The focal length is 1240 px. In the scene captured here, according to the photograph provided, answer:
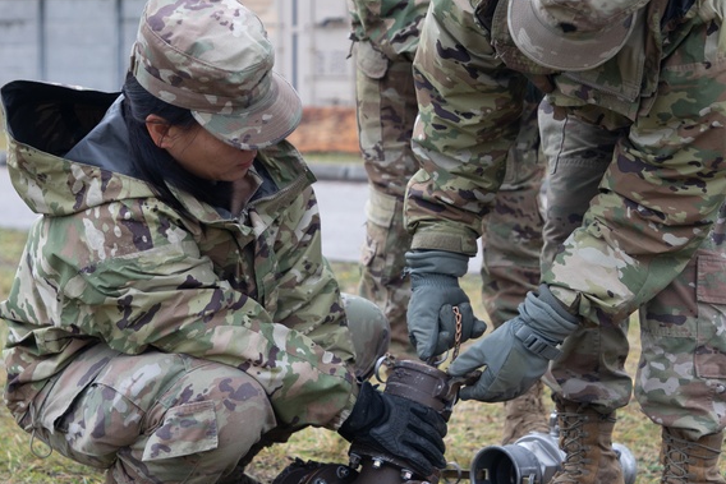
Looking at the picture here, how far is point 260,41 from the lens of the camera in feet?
8.97

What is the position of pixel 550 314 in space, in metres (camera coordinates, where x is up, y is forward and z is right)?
(-0.16, 2.68, 0.41)

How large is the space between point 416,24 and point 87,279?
1.31 m

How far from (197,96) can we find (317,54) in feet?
39.0

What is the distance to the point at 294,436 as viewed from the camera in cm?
392

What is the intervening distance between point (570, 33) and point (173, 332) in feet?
3.51

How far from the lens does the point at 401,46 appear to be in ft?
11.6

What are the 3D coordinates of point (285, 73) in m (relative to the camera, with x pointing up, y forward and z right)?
(1.97, 14.55, -0.90)

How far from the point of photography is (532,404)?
3698mm

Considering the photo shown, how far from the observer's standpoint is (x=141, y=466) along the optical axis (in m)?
2.79

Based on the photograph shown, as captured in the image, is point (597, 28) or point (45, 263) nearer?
point (597, 28)

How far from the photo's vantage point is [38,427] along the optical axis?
2.92m

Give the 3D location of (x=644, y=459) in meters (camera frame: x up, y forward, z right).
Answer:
(-0.66, 3.75, 0.86)

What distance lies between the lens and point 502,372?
8.89 ft

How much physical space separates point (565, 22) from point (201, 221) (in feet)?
3.10

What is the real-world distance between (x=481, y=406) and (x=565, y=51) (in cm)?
222

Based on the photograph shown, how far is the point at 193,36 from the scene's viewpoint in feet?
8.73

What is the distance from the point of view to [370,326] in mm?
3304

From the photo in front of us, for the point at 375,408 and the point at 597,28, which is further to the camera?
the point at 375,408

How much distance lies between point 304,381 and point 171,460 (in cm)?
34

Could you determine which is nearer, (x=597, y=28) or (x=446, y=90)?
(x=597, y=28)
